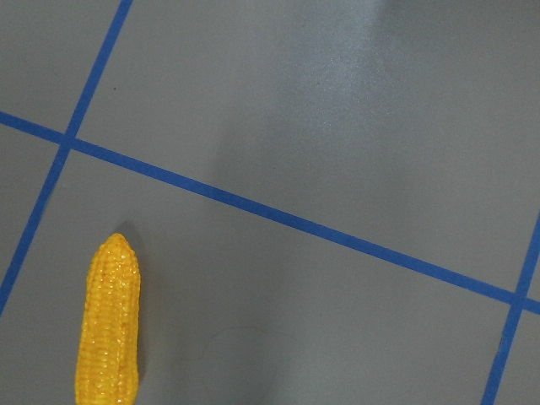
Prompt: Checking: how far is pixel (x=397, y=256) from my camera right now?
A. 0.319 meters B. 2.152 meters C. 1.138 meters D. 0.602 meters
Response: A

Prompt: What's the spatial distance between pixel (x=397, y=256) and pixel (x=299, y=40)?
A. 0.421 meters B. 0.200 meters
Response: B

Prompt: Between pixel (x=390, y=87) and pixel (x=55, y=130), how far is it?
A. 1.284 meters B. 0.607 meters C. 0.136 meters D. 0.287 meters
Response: D

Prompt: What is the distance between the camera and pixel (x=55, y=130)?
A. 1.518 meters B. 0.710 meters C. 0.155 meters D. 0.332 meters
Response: D

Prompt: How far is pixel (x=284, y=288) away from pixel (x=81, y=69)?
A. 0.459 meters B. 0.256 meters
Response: B

